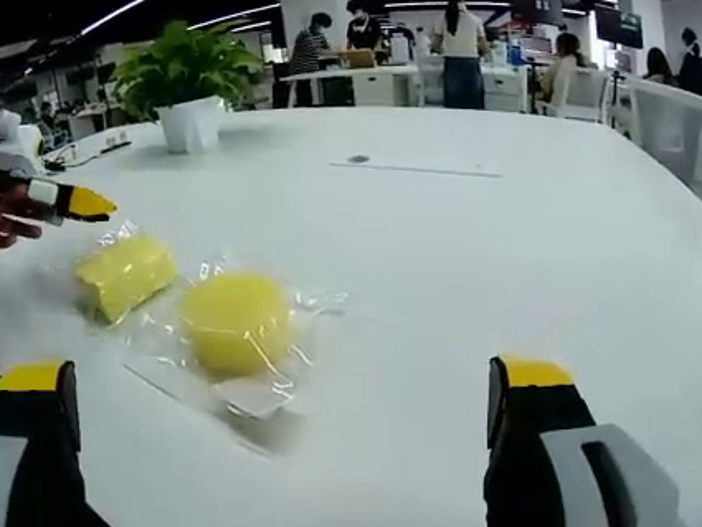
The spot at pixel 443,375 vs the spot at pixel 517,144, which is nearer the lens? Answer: the spot at pixel 443,375
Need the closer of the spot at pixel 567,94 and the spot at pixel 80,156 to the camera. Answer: the spot at pixel 80,156
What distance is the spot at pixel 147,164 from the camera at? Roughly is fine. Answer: about 702 millimetres
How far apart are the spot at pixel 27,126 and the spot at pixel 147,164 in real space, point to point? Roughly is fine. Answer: about 490 millimetres
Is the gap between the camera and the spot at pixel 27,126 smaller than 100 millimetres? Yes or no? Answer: no
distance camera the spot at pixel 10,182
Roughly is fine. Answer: about 222 millimetres
